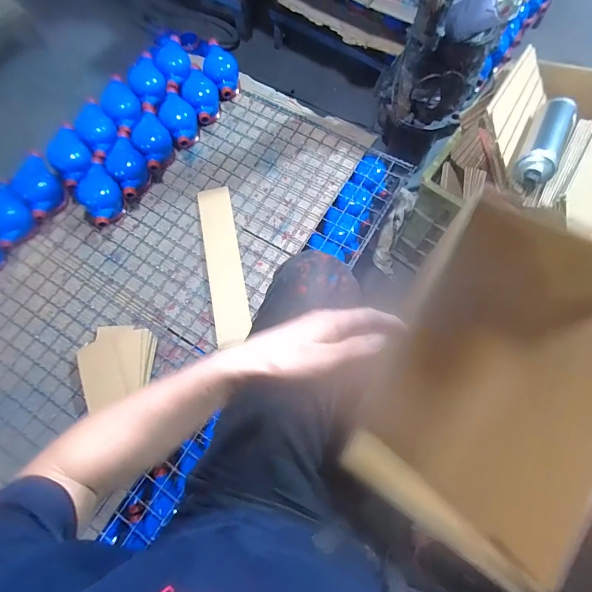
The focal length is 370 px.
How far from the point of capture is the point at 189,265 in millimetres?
784

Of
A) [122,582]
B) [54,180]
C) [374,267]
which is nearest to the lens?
[122,582]

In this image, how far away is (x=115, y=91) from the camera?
0.830 meters

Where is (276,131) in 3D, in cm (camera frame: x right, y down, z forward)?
(-4.6, -39.4, 87.5)

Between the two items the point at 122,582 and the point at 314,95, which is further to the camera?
the point at 314,95

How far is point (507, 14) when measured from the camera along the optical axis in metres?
0.615

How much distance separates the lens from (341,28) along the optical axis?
99.0 centimetres

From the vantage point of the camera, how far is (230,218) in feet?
2.638

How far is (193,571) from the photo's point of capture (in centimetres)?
24.3

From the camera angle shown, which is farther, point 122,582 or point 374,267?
point 374,267

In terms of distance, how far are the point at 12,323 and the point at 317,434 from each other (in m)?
0.676

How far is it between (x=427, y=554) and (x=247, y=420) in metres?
0.479

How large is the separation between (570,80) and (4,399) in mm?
1284

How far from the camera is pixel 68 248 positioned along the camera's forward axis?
819 mm

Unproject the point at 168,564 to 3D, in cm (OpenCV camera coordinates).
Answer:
(-8.5, 17.8, 24.2)

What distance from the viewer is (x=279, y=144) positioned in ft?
2.836

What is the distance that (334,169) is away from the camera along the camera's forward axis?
83.5 cm

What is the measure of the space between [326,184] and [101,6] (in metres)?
1.092

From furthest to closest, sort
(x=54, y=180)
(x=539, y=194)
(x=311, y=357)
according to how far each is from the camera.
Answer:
(x=54, y=180) → (x=539, y=194) → (x=311, y=357)

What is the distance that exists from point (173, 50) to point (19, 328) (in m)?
0.711

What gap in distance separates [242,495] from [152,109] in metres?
0.817

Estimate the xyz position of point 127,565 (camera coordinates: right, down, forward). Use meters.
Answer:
(-0.106, 0.169, 0.229)
